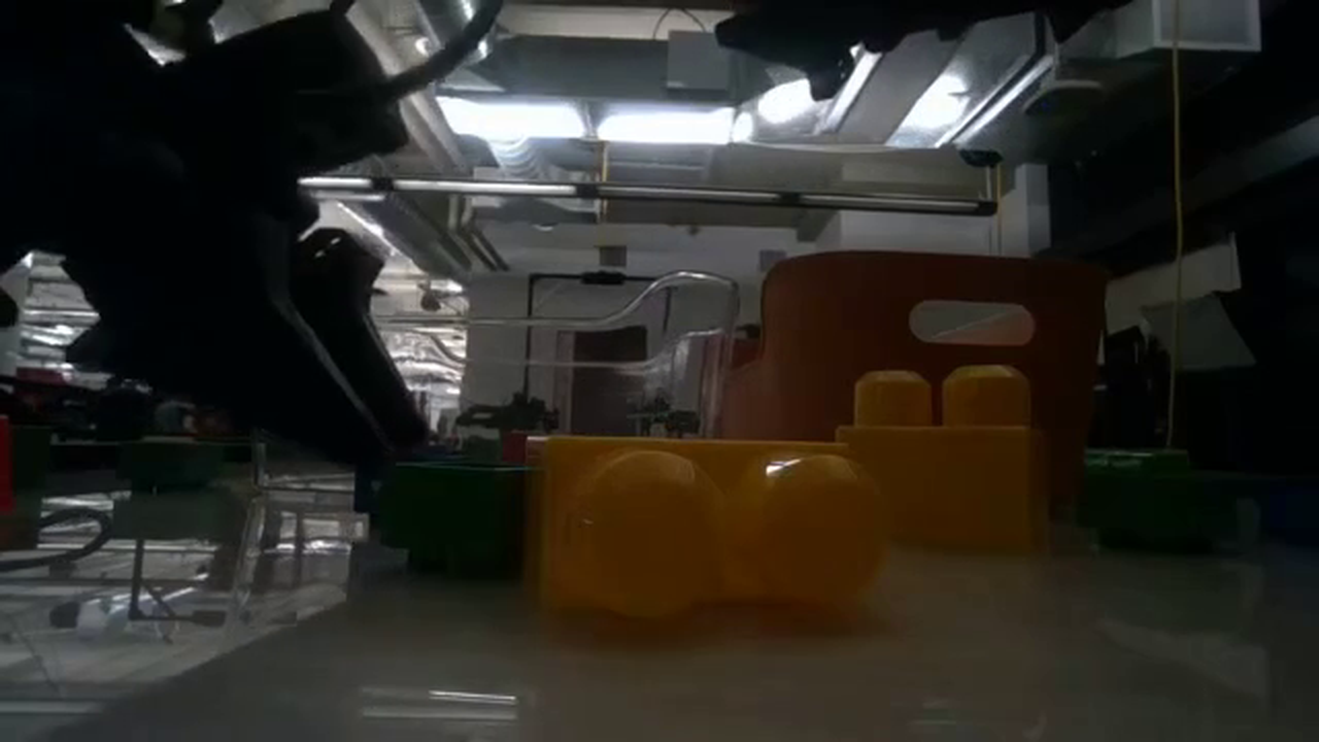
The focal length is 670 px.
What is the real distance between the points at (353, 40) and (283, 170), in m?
0.054
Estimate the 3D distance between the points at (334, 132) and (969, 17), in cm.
35.1
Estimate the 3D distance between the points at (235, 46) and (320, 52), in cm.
2.5
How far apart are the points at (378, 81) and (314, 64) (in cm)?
2.6
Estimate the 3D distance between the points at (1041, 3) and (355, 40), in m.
0.378
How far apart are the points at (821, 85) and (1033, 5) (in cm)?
12.5
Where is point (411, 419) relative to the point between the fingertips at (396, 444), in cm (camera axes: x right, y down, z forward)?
-0.3, -0.7, 2.1
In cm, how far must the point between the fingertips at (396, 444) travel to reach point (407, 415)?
2.3
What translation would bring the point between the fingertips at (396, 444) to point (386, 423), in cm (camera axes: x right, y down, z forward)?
-1.2, -0.6, 2.0
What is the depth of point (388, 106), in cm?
23.0
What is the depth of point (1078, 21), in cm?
38.8
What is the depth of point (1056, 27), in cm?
40.4
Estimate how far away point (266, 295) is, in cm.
19.0
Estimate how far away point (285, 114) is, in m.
0.205
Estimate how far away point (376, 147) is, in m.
0.249
